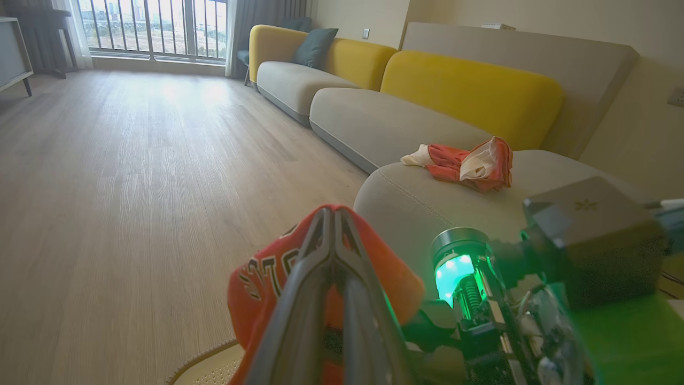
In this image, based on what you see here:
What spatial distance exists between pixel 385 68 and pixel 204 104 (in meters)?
1.51

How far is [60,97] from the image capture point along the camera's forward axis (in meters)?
1.80

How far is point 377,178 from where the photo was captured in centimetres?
72.8

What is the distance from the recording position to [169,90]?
2399mm

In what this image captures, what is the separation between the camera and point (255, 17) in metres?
3.27

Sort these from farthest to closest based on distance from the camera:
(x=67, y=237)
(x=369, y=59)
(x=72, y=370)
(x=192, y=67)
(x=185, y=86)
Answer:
(x=192, y=67)
(x=185, y=86)
(x=369, y=59)
(x=67, y=237)
(x=72, y=370)

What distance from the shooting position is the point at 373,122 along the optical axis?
4.333 ft

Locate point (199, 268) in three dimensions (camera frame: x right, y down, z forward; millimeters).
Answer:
(-409, 246, 756)

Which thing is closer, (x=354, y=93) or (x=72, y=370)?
(x=72, y=370)

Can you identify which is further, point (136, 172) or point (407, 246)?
point (136, 172)

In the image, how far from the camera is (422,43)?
2.20 metres

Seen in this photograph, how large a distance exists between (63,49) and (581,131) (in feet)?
13.77

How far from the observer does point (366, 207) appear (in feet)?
2.45

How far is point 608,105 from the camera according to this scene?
1.42 meters

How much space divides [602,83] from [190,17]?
13.440 ft

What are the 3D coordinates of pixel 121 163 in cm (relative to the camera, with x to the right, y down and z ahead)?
(-100.2, -9.4, 117.3)

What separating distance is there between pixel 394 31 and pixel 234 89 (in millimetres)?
1717
